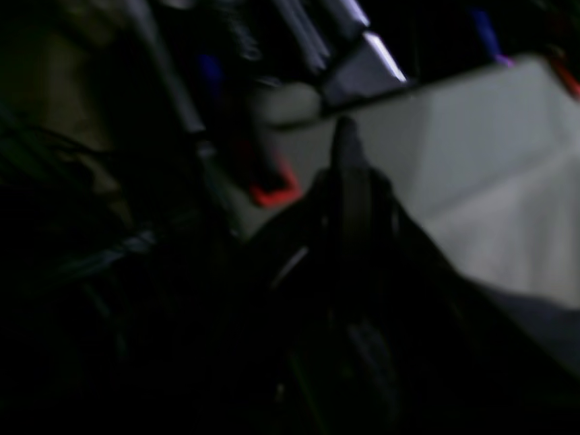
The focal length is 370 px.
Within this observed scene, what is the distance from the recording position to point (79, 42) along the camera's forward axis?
1207mm

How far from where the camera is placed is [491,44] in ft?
1.39

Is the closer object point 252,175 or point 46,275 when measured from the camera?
point 252,175

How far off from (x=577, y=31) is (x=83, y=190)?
0.76m

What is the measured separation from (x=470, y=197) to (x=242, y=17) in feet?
2.56

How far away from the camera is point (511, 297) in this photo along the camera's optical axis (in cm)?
25.8

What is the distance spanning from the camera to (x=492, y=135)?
0.32 metres

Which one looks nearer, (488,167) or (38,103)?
(488,167)

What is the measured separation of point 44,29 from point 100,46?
17.2cm

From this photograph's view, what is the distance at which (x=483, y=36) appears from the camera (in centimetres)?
43.1

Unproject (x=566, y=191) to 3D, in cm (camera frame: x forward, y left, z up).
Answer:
(30.3, -25.4, 2.4)

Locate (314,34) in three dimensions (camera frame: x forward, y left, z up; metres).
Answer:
(0.875, -0.063, 0.439)

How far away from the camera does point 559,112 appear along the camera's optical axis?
336 mm

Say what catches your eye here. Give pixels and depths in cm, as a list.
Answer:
- table (578, 203): 30.0 cm

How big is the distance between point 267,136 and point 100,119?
1.02 meters

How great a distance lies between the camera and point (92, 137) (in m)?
1.08

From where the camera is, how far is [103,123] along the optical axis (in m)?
1.10

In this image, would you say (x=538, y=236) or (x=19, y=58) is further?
(x=19, y=58)
